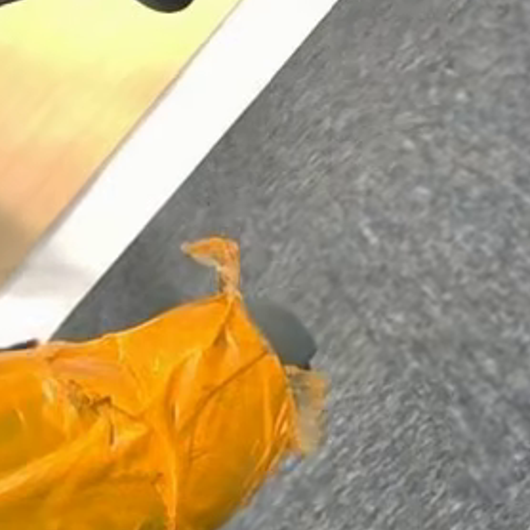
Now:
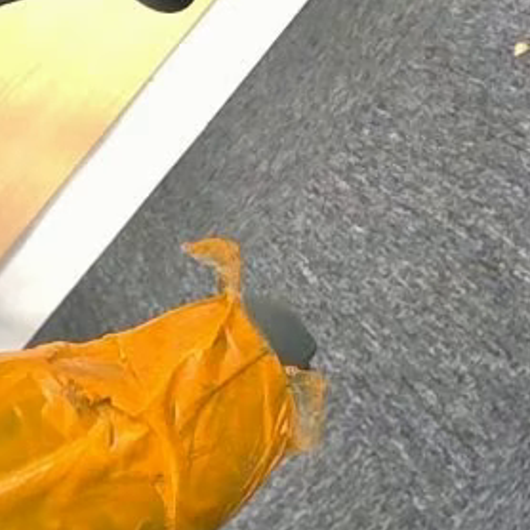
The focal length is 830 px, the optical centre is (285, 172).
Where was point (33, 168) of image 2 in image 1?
[97, 120]
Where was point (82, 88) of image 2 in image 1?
[147, 41]
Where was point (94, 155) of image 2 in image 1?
[157, 108]
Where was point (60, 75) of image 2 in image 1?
[124, 27]
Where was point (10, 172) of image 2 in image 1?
[74, 123]
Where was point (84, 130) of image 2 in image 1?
[148, 83]
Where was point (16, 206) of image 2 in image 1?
[80, 157]
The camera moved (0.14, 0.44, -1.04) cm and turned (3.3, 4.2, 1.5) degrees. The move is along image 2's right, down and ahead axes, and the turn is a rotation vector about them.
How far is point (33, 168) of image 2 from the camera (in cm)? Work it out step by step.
Same point in image 1: (97, 120)
Lens distortion: small
Without the rotation = (97, 120) rotated by (-3.3, -4.2, -1.5) degrees = (32, 173)
Parallax in y = 173 - 168 = 5 px, too small to triangulate
Depth by eye ≈ 83.9 cm
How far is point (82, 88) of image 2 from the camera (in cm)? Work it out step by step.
Same point in image 1: (147, 41)
Lens distortion: small
Without the rotation = (147, 41) rotated by (-3.3, -4.2, -1.5) degrees = (82, 92)
Parallax in y = 92 - 88 = 4 px, too small to triangulate
Depth by eye ≈ 81.0 cm
